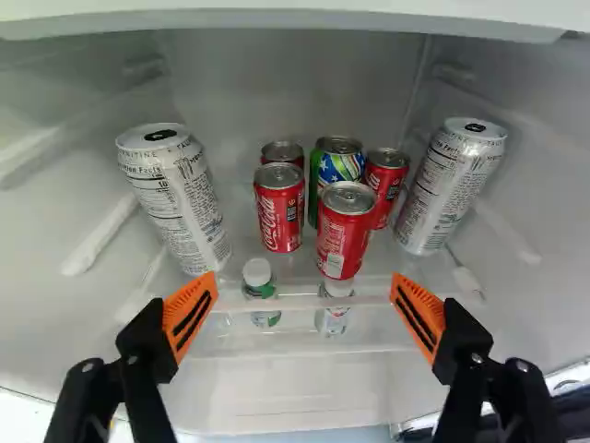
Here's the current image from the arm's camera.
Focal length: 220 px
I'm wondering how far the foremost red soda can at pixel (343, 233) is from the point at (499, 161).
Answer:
Roughly 15.8 centimetres.
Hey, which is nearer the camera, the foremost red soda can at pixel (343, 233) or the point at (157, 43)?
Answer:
The foremost red soda can at pixel (343, 233).
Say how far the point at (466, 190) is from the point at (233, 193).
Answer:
Roughly 38.6 centimetres.
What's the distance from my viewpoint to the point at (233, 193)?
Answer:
Roughly 44.9 centimetres.
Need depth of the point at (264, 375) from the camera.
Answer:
Roughly 51.0 centimetres.
